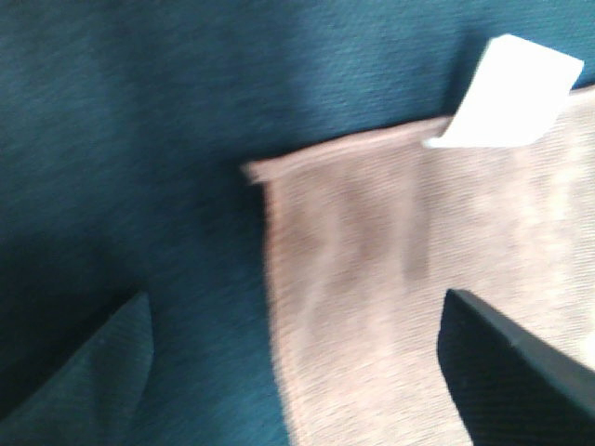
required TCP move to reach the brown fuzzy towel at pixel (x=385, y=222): Right 25 mm, up 22 mm, forward 15 mm
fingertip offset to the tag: Right 59 mm, up 59 mm, forward 20 mm
